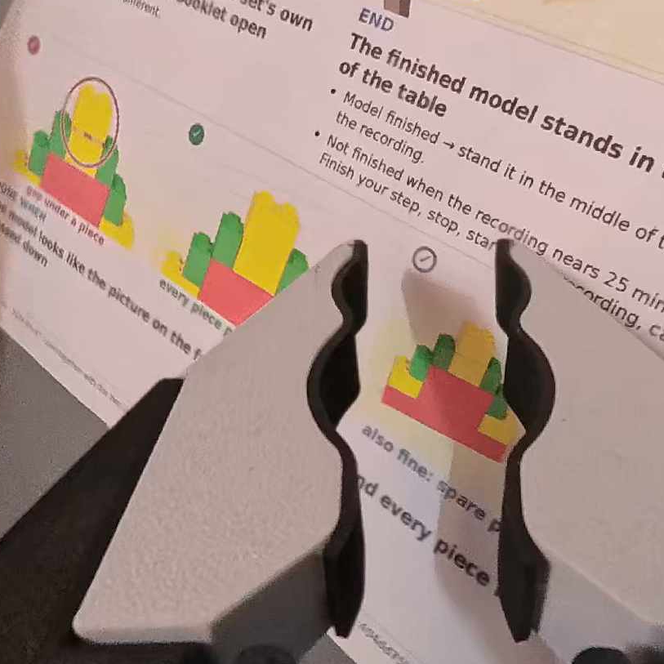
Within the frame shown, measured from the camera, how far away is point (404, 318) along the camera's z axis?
6.63 inches

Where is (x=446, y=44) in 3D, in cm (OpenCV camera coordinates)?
(2.9, -7.1, 15.6)

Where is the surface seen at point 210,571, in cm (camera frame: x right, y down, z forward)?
(-1.2, 2.4, 7.1)

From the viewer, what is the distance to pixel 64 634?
0.223ft

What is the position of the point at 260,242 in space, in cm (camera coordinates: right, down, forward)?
(-1.9, -2.7, 19.7)

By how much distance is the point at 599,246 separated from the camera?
13.7cm

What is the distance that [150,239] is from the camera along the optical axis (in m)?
0.22

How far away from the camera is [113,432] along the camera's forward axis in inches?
3.54

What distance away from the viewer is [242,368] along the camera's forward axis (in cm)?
9.8

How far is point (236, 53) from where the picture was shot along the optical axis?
0.20 metres

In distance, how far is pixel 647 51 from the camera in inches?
5.05

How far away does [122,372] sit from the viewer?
236 millimetres
